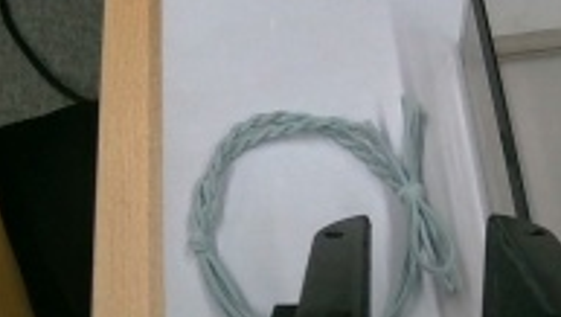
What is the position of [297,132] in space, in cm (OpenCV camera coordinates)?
(0.5, -0.6, 16.0)

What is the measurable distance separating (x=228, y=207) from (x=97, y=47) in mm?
862

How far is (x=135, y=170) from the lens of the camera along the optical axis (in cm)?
18.5

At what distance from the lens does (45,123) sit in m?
0.330

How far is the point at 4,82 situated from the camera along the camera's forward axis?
3.182 feet

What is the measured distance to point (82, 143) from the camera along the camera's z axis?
30.9cm

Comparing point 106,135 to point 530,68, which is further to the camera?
point 106,135

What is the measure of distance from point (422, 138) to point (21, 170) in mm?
208

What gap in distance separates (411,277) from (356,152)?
3.4cm

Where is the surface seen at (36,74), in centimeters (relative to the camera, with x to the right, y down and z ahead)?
(-33.9, -11.6, 96.7)

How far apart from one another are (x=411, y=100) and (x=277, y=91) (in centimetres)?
3.4

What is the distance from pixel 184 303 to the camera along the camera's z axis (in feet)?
0.480

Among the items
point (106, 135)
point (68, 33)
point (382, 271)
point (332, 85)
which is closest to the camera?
point (382, 271)

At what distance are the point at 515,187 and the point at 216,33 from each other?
0.094 metres

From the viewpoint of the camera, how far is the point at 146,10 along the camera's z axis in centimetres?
20.7

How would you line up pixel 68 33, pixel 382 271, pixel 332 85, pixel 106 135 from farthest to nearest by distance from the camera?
pixel 68 33, pixel 106 135, pixel 332 85, pixel 382 271

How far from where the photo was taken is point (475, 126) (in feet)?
0.501

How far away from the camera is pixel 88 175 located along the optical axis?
0.958 feet

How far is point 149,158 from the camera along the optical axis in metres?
0.185

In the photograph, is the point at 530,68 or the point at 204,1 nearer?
the point at 530,68

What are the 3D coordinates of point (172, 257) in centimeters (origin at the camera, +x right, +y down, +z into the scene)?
(-2.5, 2.3, 15.1)
